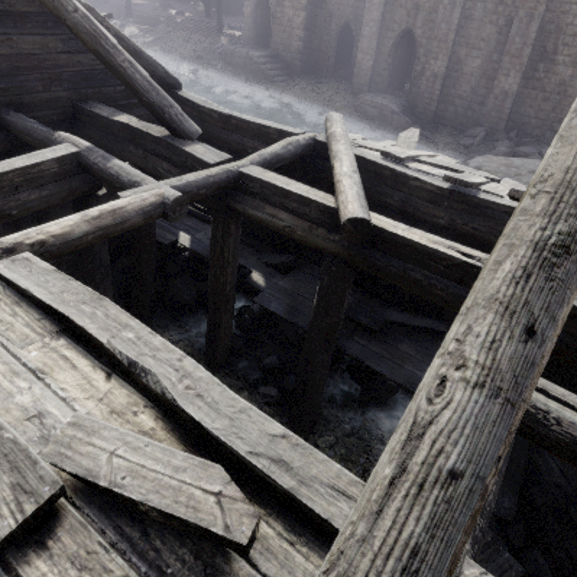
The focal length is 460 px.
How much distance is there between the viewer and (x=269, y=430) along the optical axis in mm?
3564

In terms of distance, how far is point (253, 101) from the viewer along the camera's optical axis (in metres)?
29.4

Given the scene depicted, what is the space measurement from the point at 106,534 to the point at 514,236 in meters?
2.91

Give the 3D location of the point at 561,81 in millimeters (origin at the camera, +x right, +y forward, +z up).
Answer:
(14245, 22531, 10786)

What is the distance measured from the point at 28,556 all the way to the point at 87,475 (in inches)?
18.7

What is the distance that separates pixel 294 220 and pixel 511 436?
5.64 metres

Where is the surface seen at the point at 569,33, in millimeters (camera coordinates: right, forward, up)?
(14106, 21420, 12788)

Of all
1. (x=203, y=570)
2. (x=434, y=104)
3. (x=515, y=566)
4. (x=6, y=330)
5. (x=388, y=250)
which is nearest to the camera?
(x=203, y=570)

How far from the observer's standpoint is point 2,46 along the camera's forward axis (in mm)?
7918

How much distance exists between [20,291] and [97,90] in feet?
22.7

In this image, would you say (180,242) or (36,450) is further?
(180,242)

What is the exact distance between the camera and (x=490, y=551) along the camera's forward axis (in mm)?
7457

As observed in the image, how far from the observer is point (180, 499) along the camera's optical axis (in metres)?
2.97

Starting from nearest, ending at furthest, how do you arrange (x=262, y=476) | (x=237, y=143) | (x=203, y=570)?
(x=203, y=570) → (x=262, y=476) → (x=237, y=143)

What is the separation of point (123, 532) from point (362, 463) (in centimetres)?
717

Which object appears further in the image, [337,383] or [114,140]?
[337,383]

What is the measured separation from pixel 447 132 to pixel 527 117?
4.33 m

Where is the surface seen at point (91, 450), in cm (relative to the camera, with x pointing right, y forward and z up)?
(-132, 333, -107)

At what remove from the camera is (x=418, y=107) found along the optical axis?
27719 millimetres

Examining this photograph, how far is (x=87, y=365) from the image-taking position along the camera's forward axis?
3.99 meters

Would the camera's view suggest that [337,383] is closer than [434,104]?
Yes

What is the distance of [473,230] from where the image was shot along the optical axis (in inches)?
323

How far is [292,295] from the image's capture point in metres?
10.0
